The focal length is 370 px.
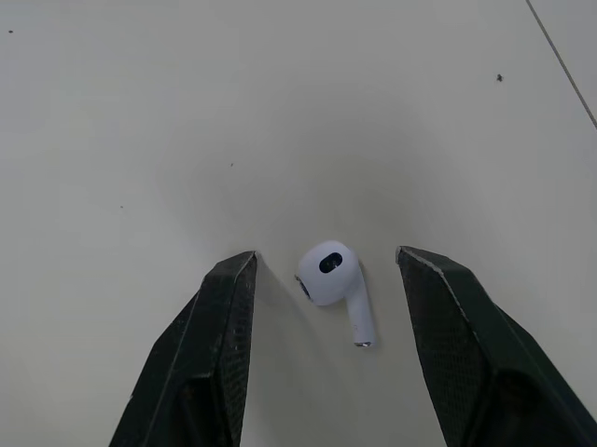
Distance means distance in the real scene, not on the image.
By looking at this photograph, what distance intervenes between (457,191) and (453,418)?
0.214 feet

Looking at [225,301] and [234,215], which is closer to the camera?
[225,301]

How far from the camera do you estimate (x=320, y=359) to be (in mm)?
99

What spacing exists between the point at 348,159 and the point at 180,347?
6.8 centimetres

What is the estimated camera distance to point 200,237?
0.319 ft

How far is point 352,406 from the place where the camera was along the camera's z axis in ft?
0.325

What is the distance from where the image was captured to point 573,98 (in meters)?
0.121

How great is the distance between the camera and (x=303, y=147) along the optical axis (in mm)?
104

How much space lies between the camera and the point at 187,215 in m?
0.097

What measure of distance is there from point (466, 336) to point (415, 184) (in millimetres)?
54

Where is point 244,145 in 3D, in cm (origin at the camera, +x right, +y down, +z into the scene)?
(-1.5, -2.2, 10.1)

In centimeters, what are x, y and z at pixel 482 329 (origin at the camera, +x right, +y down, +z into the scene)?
(3.2, 1.8, 6.3)

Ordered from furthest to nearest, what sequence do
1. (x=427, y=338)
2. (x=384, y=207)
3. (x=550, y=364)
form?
(x=384, y=207)
(x=427, y=338)
(x=550, y=364)

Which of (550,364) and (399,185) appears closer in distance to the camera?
(550,364)

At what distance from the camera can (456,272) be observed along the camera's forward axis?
0.254 ft

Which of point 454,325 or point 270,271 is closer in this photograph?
point 454,325

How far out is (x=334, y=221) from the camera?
0.103m

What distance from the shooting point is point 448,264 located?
0.087 m

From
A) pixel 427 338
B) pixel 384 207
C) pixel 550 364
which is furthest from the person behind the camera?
pixel 384 207

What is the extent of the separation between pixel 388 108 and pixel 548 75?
0.195 feet

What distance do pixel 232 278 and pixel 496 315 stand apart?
56mm

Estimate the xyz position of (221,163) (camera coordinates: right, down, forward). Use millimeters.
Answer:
(-21, -17, 100)

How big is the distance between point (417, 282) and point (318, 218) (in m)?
0.031
